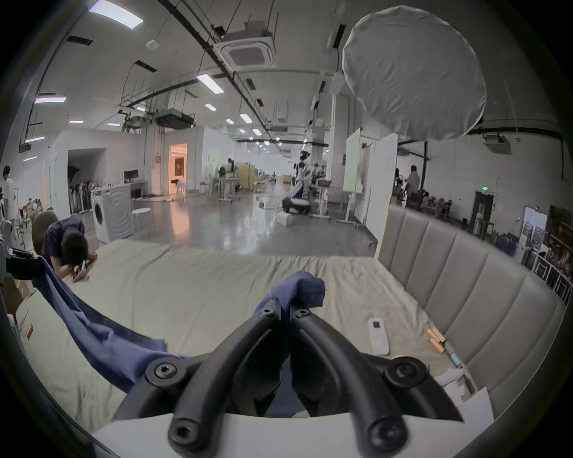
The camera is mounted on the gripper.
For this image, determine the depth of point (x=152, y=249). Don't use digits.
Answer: Eighty-seven centimetres.
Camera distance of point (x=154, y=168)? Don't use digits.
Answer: Five hundred forty-eight centimetres.
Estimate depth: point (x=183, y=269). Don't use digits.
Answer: Seventy-three centimetres.
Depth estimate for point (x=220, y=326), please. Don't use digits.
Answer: Forty-six centimetres.
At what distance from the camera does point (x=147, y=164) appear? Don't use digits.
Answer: Five hundred twenty-two centimetres.
